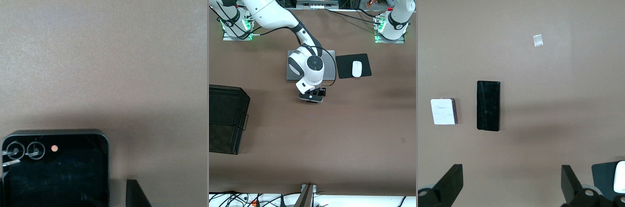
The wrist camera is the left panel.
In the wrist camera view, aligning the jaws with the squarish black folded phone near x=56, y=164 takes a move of 0.005 m left and 0.029 m up.
